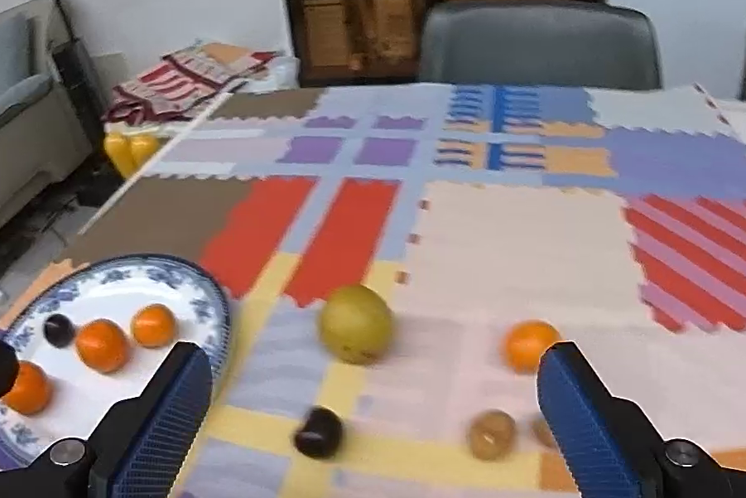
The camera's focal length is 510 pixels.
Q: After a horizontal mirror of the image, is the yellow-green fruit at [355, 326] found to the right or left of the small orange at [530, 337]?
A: right
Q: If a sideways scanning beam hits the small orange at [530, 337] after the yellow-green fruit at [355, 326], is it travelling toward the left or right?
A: right
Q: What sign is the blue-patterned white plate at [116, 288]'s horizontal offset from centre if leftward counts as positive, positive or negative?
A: positive
